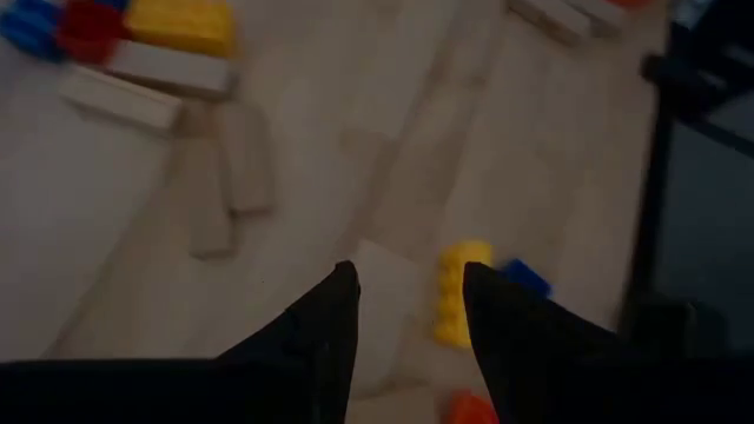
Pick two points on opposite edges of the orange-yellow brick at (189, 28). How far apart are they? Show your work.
Real span: about 6.7 cm
Edge pixels: (129, 28), (233, 28)
Apparent span = 233 - 129 = 104 px
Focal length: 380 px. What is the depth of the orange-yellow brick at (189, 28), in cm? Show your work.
Distance from the camera = focal length * real span / apparent span = 380 * 6.7 / 104 = 24.5 cm
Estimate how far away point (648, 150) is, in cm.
32.3
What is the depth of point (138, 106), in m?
0.245
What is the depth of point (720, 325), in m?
0.228
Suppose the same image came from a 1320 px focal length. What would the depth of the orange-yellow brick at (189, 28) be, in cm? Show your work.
Distance from the camera = focal length * real span / apparent span = 1320 * 6.7 / 104 = 85.0 cm
